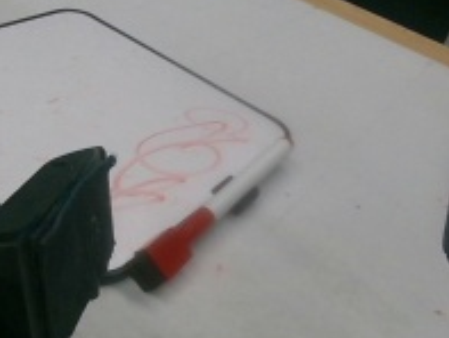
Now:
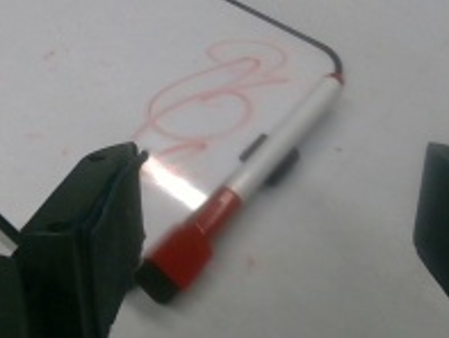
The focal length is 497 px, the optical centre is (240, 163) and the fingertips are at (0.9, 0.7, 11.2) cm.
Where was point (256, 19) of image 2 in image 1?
[223, 95]
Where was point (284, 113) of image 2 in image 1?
[246, 162]
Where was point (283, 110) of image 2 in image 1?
[246, 161]
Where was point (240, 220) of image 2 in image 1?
[211, 236]
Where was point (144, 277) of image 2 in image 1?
[135, 267]
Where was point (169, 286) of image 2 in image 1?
[158, 276]
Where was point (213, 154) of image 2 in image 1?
[190, 186]
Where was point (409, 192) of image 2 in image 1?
[343, 230]
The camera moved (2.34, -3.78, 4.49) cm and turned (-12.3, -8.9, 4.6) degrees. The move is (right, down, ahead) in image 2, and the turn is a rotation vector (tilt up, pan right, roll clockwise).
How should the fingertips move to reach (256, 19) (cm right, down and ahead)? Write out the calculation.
Match in image 1: (223, 95)
Lens distortion: small
Without the rotation = (223, 95) rotated by (12.3, 8.9, -4.6) degrees = (292, -21)
Parallax in y = -21 - 19 = -40 px
Pixels from centre = -21 - 163 = -184 px
Depth = (focal length * move down - pixels from centre * move ahead) / parallax = (497 * (-3.78) - (-184) * 4.49) / (-40) = (-1878.66 - (-826.16)) / (-40) = -1052.5 / (-40) = 26.3 cm
Right of the camera = (x - centre x) * depth / focal length = (256 - 240) * 26.3 / 497 = 0.8 cm
Down from the camera = (y - centre y) * depth / focal length = (19 - 163) * 26.3 / 497 = -7.6 cm
From the fingertips = (right, down, depth) - fingertips = (0.8, -7.6, 26.3) - (0.9, 0.7, 11.2) = (-0.1, -8.3, 15.1) cm
If I closed now, would that point be between the fingertips? no
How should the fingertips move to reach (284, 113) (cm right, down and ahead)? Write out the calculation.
Match in image 1: (246, 162)
Lens distortion: small
Without the rotation = (246, 162) rotated by (12.3, 8.9, -4.6) degrees = (321, 49)
Parallax in y = 49 - 113 = -64 px
Pixels from centre = 49 - 163 = -114 px
Depth = (focal length * move down - pixels from centre * move ahead) / parallax = (497 * (-3.78) - (-114) * 4.49) / (-64) = (-1878.66 - (-511.86)) / (-64) = -1366.8 / (-64) = 21.4 cm
Right of the camera = (x - centre x) * depth / focal length = (284 - 240) * 21.4 / 497 = 1.9 cm
Down from the camera = (y - centre y) * depth / focal length = (113 - 163) * 21.4 / 497 = -2.2 cm
From the fingertips = (right, down, depth) - fingertips = (1.9, -2.2, 21.4) - (0.9, 0.7, 11.2) = (1.0, -2.9, 10.2) cm
If I closed now, would that point be between the fingertips? no
